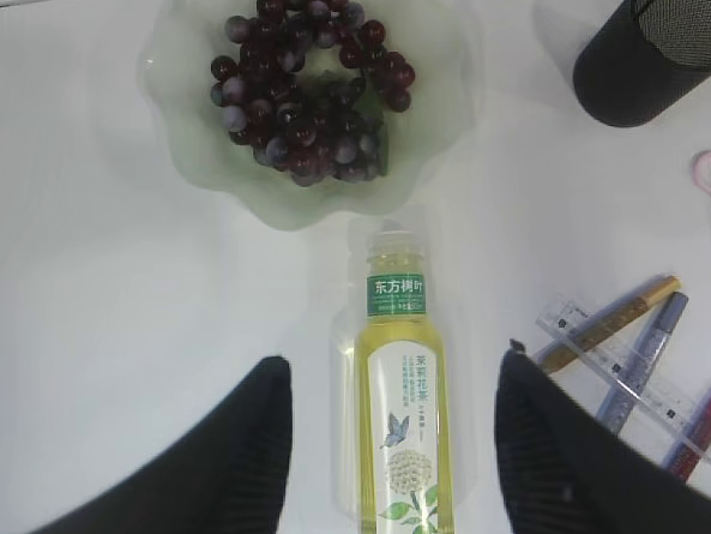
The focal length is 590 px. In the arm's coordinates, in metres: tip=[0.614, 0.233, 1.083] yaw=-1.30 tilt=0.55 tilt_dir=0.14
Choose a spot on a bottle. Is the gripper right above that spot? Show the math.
Bottle: pixel (405, 489)
Where the gripper would land: (357, 361)
Gap right in the image ≈ 0.030 m
Gap up in the image ≈ -0.076 m
Image right, in the arm's axes = (cos(yaw), sin(yaw)) = (cos(-1.30), sin(-1.30)) = (0.267, -0.964)
Image up, in the arm's axes = (-sin(yaw), cos(yaw)) = (0.964, 0.267)
Move = gap right × image right + gap up × image up = 0.030 × (0.267, -0.964) + (-0.076) × (0.964, 0.267) = (-0.065, -0.049) m
Goal = tip + move = (0.614, 0.233) + (-0.065, -0.049) = (0.549, 0.184) m
Length of the move = √((-0.065)² + (-0.049)²) = 0.081 m
Lined up (within 0.02 m)? 0.081 ≥ 0.02, so no
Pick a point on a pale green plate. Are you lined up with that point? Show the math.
Pale green plate: pixel (187, 39)
Where the gripper would land: (357, 361)
Gap right in the image ≈ -0.121 m
Gap up in the image ≈ 0.221 m
Image right, in the arm's axes = (cos(yaw), sin(yaw)) = (cos(-1.30), sin(-1.30)) = (0.267, -0.964)
Image up, in the arm's axes = (-sin(yaw), cos(yaw)) = (0.964, 0.267)
Move = gap right × image right + gap up × image up = -0.121 × (0.267, -0.964) + 0.221 × (0.964, 0.267) = (0.181, 0.176) m
Goal = tip + move = (0.614, 0.233) + (0.181, 0.176) = (0.795, 0.409) m
Length of the move = √(0.181² + 0.176²) = 0.252 m
Lined up (within 0.02 m)? 0.252 ≥ 0.02, so no
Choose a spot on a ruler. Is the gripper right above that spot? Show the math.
Ruler: pixel (564, 318)
Where the gripper would land: (357, 361)
Gap right in the image ≈ 0.153 m
Gap up in the image ≈ 0.031 m
Image right, in the arm's axes = (cos(yaw), sin(yaw)) = (cos(-1.30), sin(-1.30)) = (0.267, -0.964)
Image up, in the arm's axes = (-sin(yaw), cos(yaw)) = (0.964, 0.267)
Move = gap right × image right + gap up × image up = 0.153 × (0.267, -0.964) + 0.031 × (0.964, 0.267) = (0.071, -0.139) m
Goal = tip + move = (0.614, 0.233) + (0.071, -0.139) = (0.685, 0.094) m
Length of the move = √(0.071² + (-0.139)²) = 0.156 m
Lined up (within 0.02 m)? 0.156 ≥ 0.02, so no
